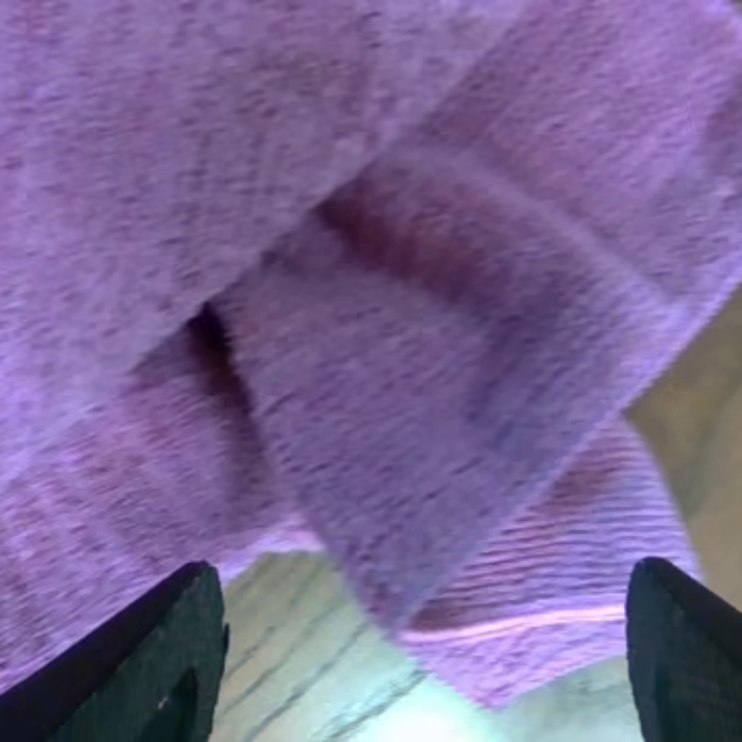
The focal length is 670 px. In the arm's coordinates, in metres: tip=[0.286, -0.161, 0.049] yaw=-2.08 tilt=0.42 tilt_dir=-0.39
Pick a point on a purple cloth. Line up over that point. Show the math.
Purple cloth: at (466, 192)
Spot straight below the gripper: (418, 595)
Offset right in the image ≈ 0.008 m
Offset up in the image ≈ 0.070 m
Image right, in the arm's axes = (cos(yaw), sin(yaw)) = (cos(-2.08), sin(-2.08)) = (-0.487, -0.873)
Image up, in the arm's axes = (-sin(yaw), cos(yaw)) = (0.873, -0.487)
Move = offset right × image right + offset up × image up = 0.008 × (-0.487, -0.873) + 0.070 × (0.873, -0.487) = (0.057, -0.041) m
New position = tip + move = (0.286, -0.161) + (0.057, -0.041) = (0.343, -0.202) m
Length of the move = √(0.057² + (-0.041)²) = 0.070 m
Lined up before the move (within 0.02 m)? 0.070 ≥ 0.02, so no
